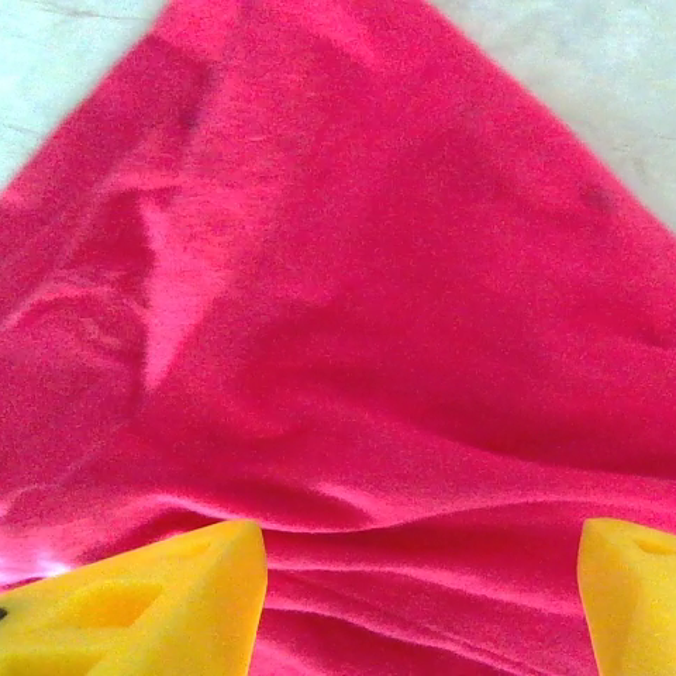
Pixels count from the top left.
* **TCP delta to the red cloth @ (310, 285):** 2.7 centimetres left / 2.5 centimetres up / 6.0 centimetres forward
